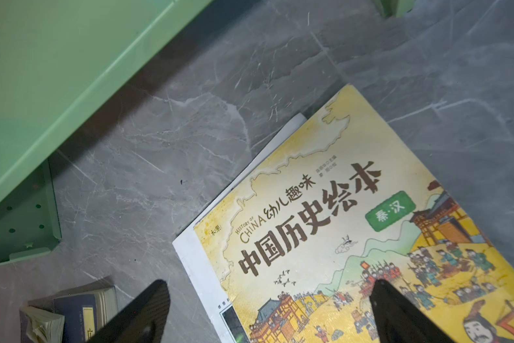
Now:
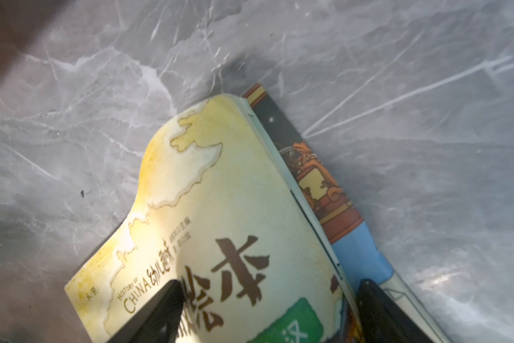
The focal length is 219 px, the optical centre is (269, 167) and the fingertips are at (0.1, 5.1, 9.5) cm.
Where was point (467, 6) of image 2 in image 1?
[420, 73]
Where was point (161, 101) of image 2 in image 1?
[238, 124]
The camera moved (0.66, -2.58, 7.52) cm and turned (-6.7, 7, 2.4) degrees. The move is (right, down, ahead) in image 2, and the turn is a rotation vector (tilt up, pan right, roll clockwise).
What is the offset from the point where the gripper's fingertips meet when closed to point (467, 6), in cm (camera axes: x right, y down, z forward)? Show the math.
Match in image 1: (420, 73)
Lens distortion: small
Without the rotation = (420, 73) rotated by (6.7, -7, -2.4) degrees = (386, 44)
Parallax in x = 386 − 467 = -81 px
Pixels from centre = 386 − 269 = 117 px
Depth = (focal length × move right − pixels from centre × move ahead) ÷ parallax = (219 × 0.66 − 117 × 7.52) ÷ (-81) = (144.54 − 879.84) ÷ (-81) = -735.3 ÷ (-81) = 9.1 cm
Right of the camera ≈ 8.2 cm
Down from the camera ≈ -6.3 cm
Offset = (right, down, depth) − fingertips = (8.2, -6.3, 9.1) − (0.1, 5.1, 9.5) = (8.1, -11.4, -0.4) cm
Between the fingers? no
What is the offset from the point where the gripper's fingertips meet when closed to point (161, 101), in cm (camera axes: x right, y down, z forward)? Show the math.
Match in image 1: (238, 124)
Lens distortion: small
Without the rotation = (238, 124) rotated by (6.7, -7, -2.4) degrees = (206, 97)
Parallax in x = 206 − 161 = 45 px
Pixels from centre = 206 − 269 = -63 px
Depth = (focal length × move right − pixels from centre × move ahead) ÷ parallax = (219 × 0.66 − (-63) × 7.52) ÷ 45 = (144.54 − (-473.76)) ÷ 45 = 618.3 ÷ 45 = 13.7 cm
Right of the camera ≈ -6.8 cm
Down from the camera ≈ -3.9 cm
Offset = (right, down, depth) − fingertips = (-6.8, -3.9, 13.7) − (0.1, 5.1, 9.5) = (-6.9, -9.0, 4.2) cm
Between the fingers? no
